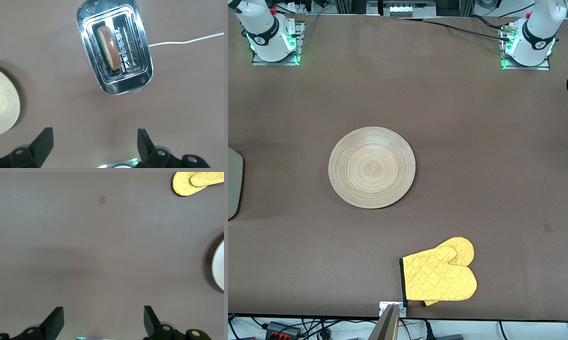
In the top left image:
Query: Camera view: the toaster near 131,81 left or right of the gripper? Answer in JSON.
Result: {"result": "right"}
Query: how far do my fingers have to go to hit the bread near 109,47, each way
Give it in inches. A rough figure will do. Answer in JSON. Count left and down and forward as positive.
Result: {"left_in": -1, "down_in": -4, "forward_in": 6}
